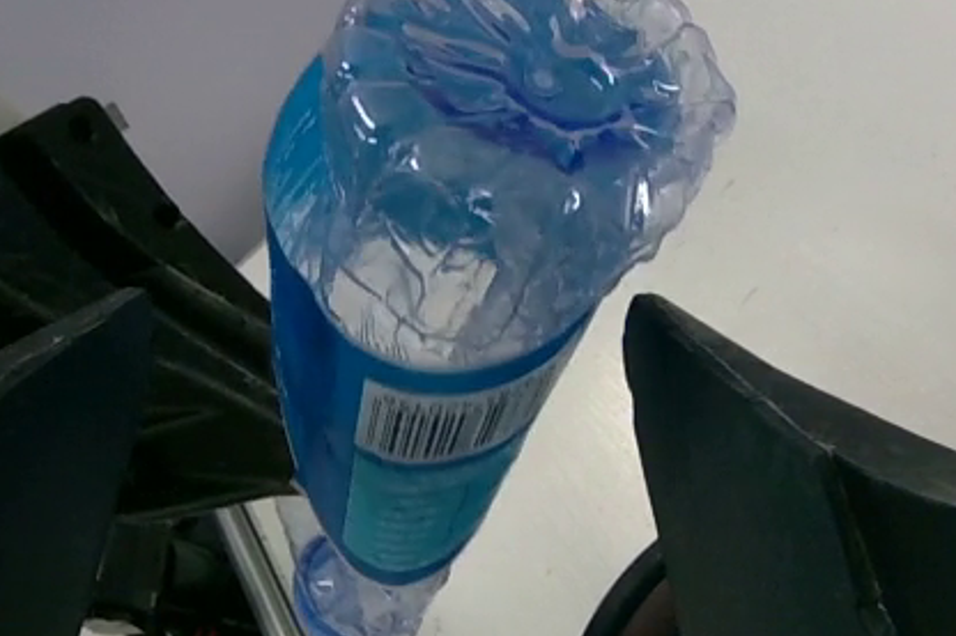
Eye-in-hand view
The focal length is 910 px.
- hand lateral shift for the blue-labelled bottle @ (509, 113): right 0.6 inches
